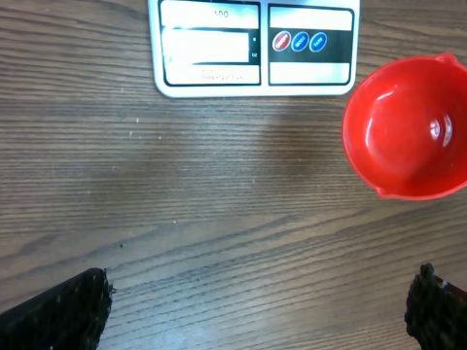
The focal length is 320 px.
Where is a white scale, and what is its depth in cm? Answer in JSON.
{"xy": [260, 48], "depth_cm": 22.4}
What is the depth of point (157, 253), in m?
0.242
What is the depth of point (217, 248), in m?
0.254
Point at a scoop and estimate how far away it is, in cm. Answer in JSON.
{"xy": [429, 145], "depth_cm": 15.6}
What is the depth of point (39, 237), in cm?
21.8
